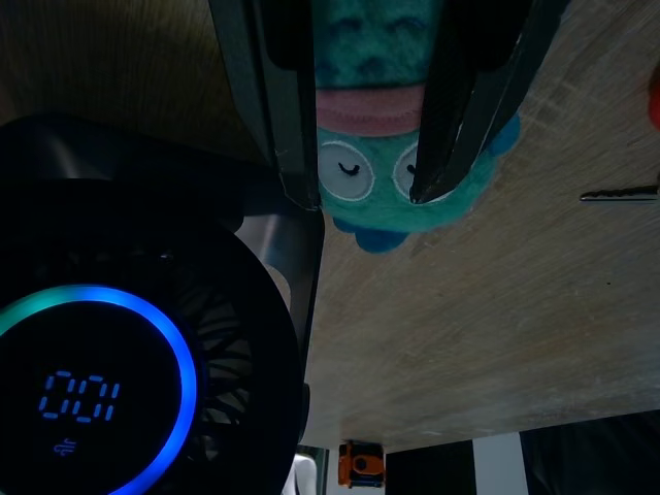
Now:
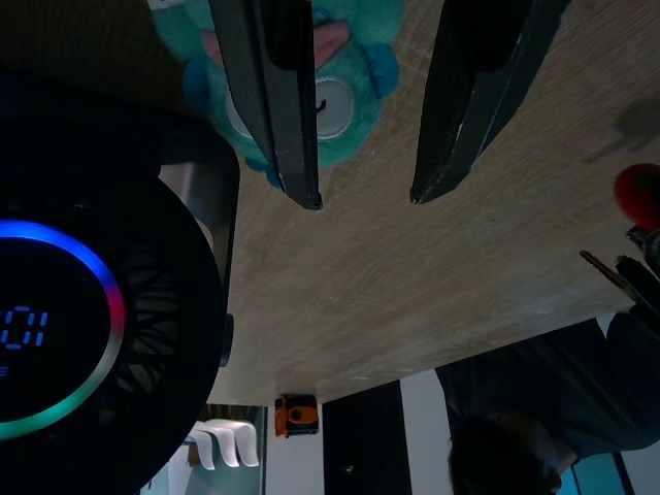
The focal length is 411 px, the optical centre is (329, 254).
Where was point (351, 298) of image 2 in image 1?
[430, 354]
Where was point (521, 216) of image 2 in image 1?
[646, 280]
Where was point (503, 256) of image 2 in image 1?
[617, 322]
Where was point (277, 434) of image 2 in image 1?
[340, 483]
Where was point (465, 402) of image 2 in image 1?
[552, 472]
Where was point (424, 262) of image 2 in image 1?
[518, 323]
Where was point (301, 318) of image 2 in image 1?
[374, 369]
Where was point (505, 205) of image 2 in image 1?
[627, 268]
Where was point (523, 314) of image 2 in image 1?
[635, 386]
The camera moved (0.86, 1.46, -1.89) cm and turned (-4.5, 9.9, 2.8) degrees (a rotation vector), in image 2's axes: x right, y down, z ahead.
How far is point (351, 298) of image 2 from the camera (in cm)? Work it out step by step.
Match in image 1: (430, 354)
Lens distortion: small
Corrected for the turn = (430, 354) rotated by (4.5, -9.9, -2.8) degrees = (360, 315)
Shift in y = 315 - 298 = 17 px
Pixels from centre = 315 - 254 = 61 px
Depth = (focal length * move down - pixels from centre * move ahead) / shift = (411 * 1.46 - 61 * (-1.89)) / 17 = (600.06 - (-115.29)) / 17 = 715.35 / 17 = 42.1 cm
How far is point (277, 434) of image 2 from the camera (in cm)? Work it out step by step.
Match in image 1: (340, 483)
Lens distortion: small
Corrected for the turn = (340, 483) rotated by (4.5, -9.9, -2.8) degrees = (280, 445)
Shift in y = 445 - 434 = 11 px
Pixels from centre = 445 - 254 = 191 px
Depth = (focal length * move down - pixels from centre * move ahead) / shift = (411 * 1.46 - 191 * (-1.89)) / 11 = (600.06 - (-360.99)) / 11 = 961.05 / 11 = 87.4 cm
